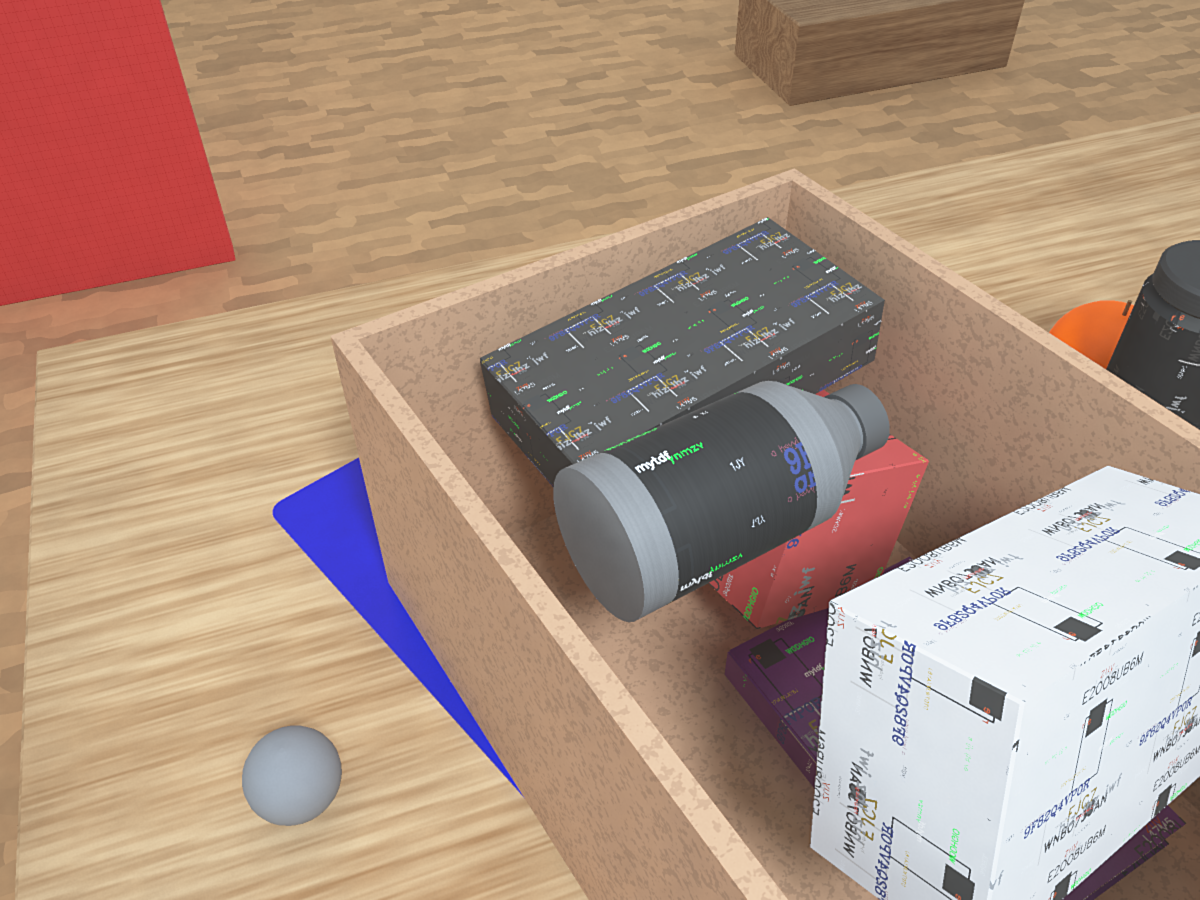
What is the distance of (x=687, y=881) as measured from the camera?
1.028 ft

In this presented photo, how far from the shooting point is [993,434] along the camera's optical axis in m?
0.485

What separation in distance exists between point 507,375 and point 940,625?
0.238 m

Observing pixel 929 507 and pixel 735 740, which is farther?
pixel 929 507

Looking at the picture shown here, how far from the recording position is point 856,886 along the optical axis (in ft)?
1.455

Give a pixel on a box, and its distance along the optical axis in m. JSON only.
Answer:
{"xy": [682, 345], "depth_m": 0.470}

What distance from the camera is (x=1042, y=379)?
0.448 metres

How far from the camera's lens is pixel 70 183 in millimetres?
2018

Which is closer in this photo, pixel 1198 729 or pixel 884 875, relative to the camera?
pixel 884 875

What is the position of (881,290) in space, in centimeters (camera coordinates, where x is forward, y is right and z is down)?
(51.3, 13.9, -7.9)

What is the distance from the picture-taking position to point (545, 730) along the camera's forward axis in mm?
392

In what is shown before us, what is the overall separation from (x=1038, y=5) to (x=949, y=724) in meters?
3.528

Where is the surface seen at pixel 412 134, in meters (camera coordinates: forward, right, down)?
(2.652, -0.479, -0.806)

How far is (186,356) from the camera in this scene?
70.9 centimetres

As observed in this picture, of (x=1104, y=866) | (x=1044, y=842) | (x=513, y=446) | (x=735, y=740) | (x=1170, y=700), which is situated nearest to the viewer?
(x=1044, y=842)

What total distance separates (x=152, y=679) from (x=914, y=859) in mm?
389

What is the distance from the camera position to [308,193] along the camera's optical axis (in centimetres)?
244.8

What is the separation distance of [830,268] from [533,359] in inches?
5.94
